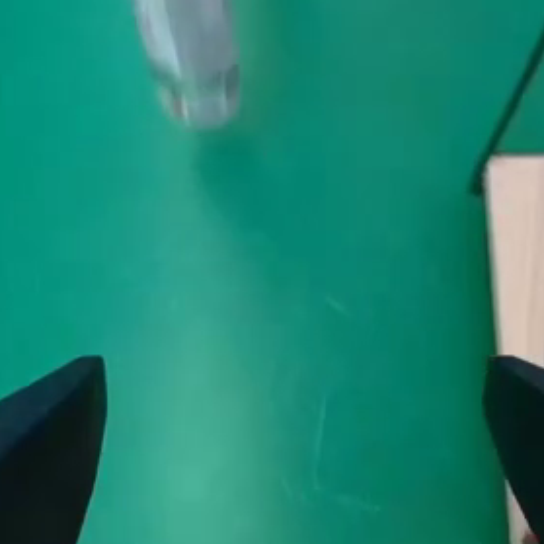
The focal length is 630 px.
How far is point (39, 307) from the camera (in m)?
0.46
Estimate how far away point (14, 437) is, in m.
0.07
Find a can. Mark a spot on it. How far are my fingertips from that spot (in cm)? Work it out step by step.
Where the fingertips would meet: at (296, 385), depth: about 11.0 cm
Can: at (186, 16), depth: about 35.3 cm
Ahead = object depth - fingertip depth = 35.3 - 11.0 = 24.3 cm
Right of the fingertips: about -3.9 cm
Down from the fingertips: about -16.4 cm
Straight-line distance = sqrt(ahead^2 + right^2 + down^2) = sqrt(24.3^2 + (-3.9)^2 + (-16.4)^2) = 29.6 cm
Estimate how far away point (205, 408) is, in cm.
42.6
